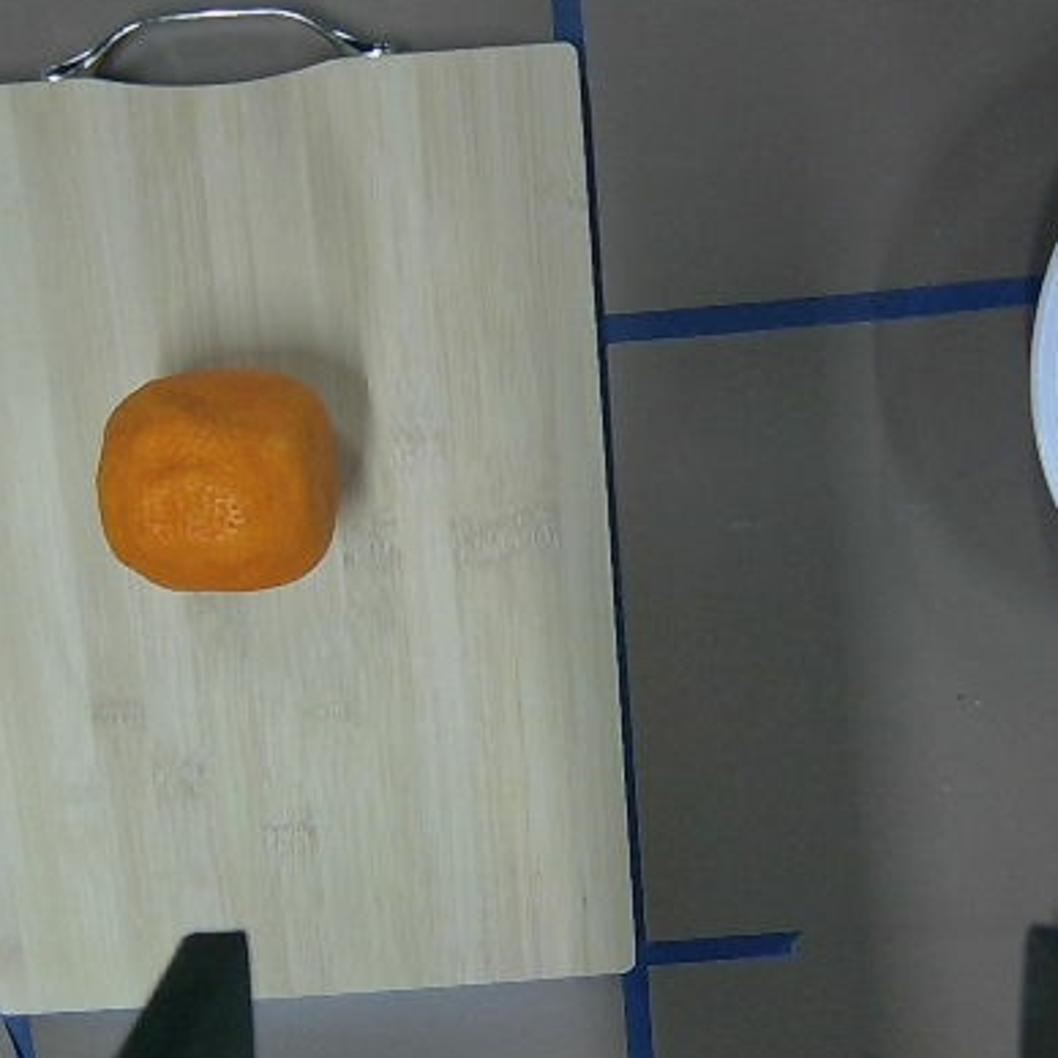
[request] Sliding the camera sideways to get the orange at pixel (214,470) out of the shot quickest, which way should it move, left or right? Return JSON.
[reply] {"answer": "right"}
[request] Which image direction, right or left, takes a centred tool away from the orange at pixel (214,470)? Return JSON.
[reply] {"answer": "right"}
